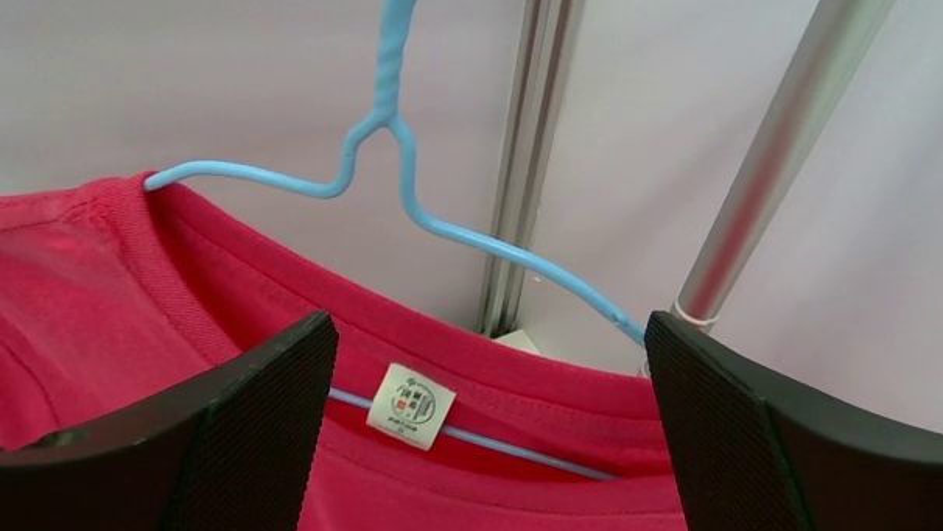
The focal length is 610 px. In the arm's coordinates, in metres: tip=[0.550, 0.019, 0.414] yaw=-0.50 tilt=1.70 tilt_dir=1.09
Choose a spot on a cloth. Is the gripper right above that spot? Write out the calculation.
Cloth: pixel (70, 293)
Where the gripper would land: (459, 488)
Error right in the picture ≈ -0.144 m
Error up in the picture ≈ 0.048 m
Picture right, in the arm's axes = (cos(yaw), sin(yaw)) = (cos(-0.50), sin(-0.50)) = (0.878, -0.479)
Picture up, in the arm's axes = (-sin(yaw), cos(yaw)) = (0.479, 0.878)
Move = error right · picture right + error up · picture up = -0.144 · (0.878, -0.479) + 0.048 · (0.479, 0.878) = (-0.103, 0.111) m
Goal = tip + move = (0.550, 0.019) + (-0.103, 0.111) = (0.447, 0.130) m
Length of the move = √((-0.103)² + 0.111²) = 0.151 m
Lined up (within 0.02 m)? 0.151 ≥ 0.02, so no
